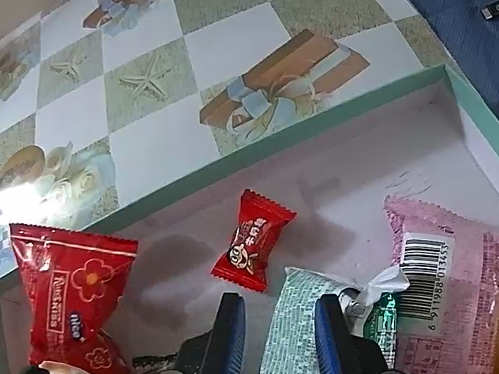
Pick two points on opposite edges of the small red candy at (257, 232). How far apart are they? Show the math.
Physical span ≈ 4.2 cm
Endpoints: (237, 283), (270, 200)
Span in pixels = √((270 − 237)² + (283 − 200)²) = 89 px
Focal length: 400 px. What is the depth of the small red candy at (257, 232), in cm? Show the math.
Depth = focal length × physical span ÷ span in pixels = 400 × 4.2 ÷ 89 = 18.9 cm
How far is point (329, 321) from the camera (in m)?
0.099
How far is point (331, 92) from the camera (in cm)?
22.3
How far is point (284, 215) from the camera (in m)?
0.183
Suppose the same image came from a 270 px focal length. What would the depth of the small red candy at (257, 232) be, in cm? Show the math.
Depth = focal length × physical span ÷ span in pixels = 270 × 4.2 ÷ 89 = 12.7 cm
